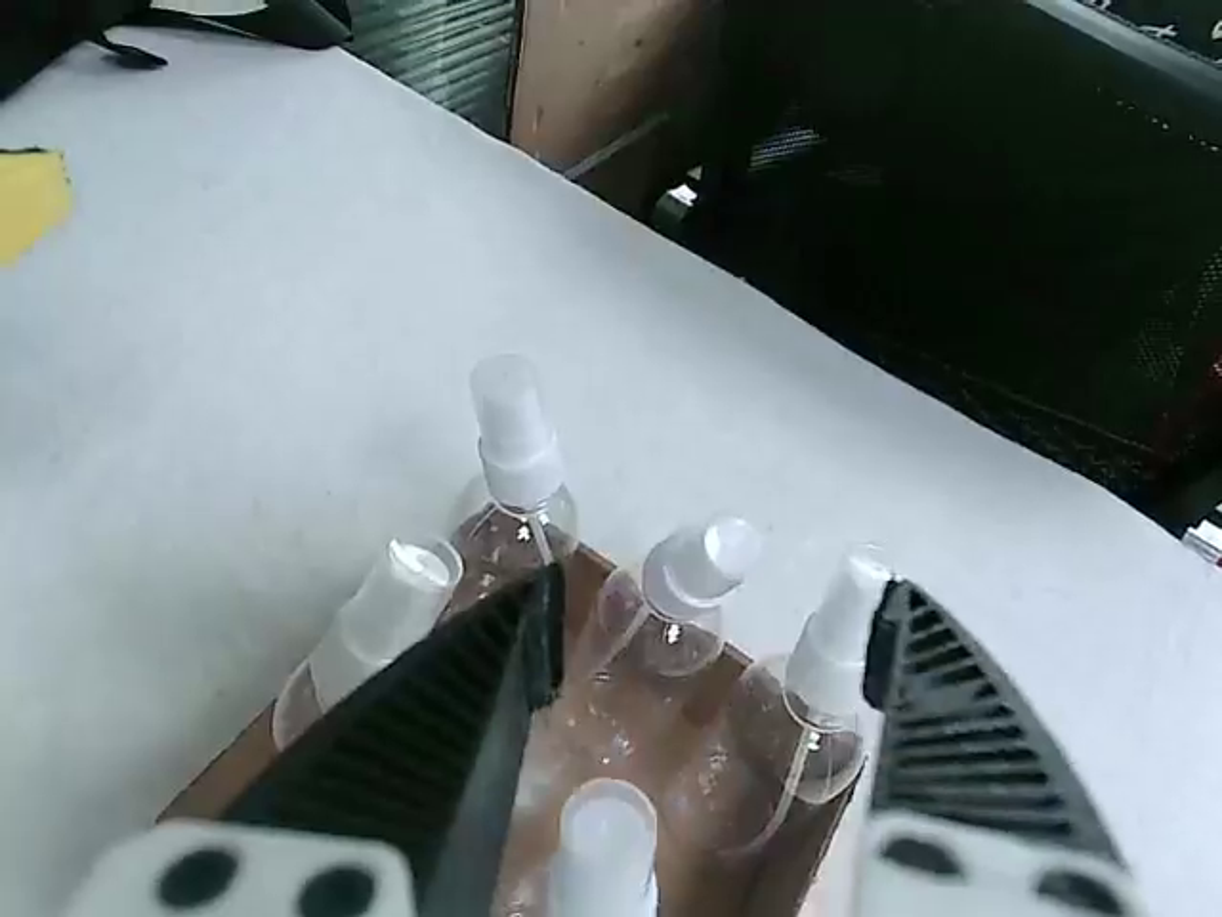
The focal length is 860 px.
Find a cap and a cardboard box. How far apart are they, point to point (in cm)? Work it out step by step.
Cap: pixel (520, 449), depth ≈ 24.1 cm
Cardboard box: pixel (770, 883), depth ≈ 28.1 cm
Offset in the image plane ≈ 16.0 cm
Depth offset = 28.1 - 24.1 = 4.0 cm
Total distance = sqrt(offset in the image plane^2 + depth offset^2) = sqrt(16.0^2 + 4.0^2) = 16.5 cm
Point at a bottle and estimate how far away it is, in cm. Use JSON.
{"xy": [783, 746], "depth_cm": 25.8}
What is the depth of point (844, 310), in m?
0.60
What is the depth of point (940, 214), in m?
0.52
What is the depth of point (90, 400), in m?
0.37
